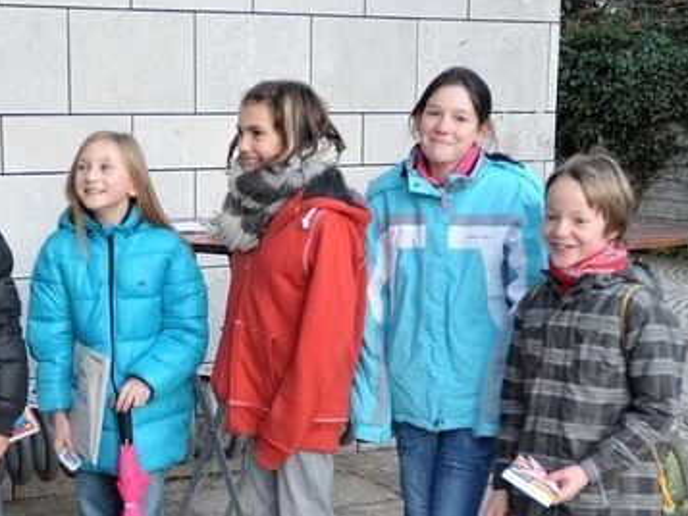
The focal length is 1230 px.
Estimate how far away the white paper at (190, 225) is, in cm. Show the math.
Endpoints: (174, 227), (212, 225)
Real size: about 14.2 cm
Apparent size = sqrt((212 - 174)^2 + (227 - 225)^2) = 38 px
Depth = focal length * real size / apparent size = 1230 * 14.2 / 38 = 459.6 cm
